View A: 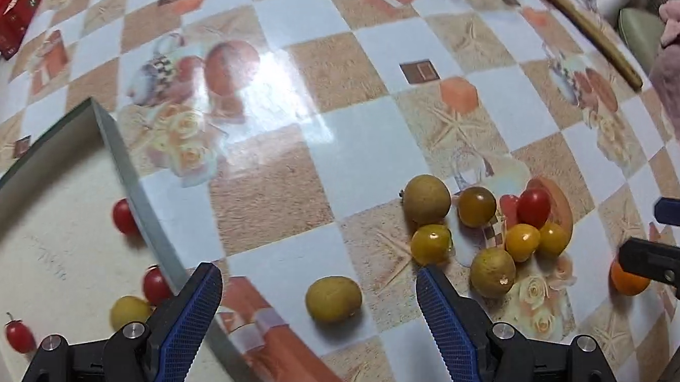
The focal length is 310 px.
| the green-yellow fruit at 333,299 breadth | 3 cm |
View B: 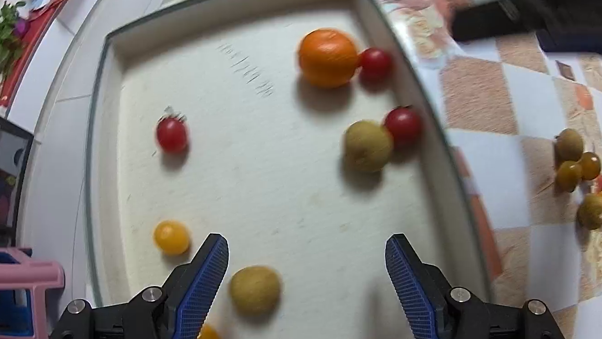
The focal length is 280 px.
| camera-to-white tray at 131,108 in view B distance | 18 cm |
